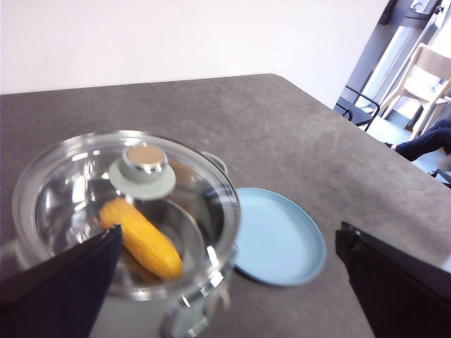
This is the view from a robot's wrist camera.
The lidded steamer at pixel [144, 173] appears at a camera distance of 12.7 inches.
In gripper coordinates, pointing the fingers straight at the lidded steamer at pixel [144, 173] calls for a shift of 3.4 inches left and 1.8 inches down.
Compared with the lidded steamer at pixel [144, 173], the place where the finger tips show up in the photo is lower.
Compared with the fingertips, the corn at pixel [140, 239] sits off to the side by 4.2 inches left.
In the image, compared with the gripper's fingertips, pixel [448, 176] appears higher.
